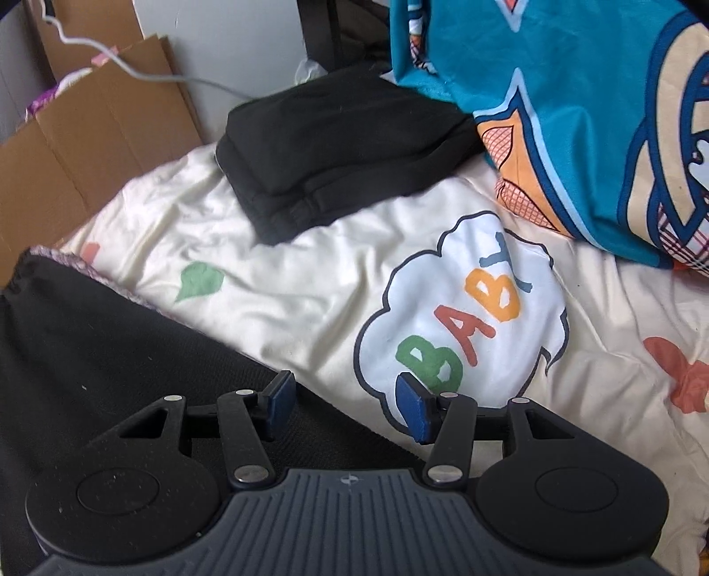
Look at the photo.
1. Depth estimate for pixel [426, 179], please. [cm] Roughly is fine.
27 centimetres
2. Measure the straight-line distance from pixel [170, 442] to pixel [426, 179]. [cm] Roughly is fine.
28 centimetres
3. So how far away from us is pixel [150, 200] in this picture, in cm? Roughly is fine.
34 centimetres
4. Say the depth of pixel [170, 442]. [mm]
61 millimetres
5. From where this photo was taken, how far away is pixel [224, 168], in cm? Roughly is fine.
32 centimetres
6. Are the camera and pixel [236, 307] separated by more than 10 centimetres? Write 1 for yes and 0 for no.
1
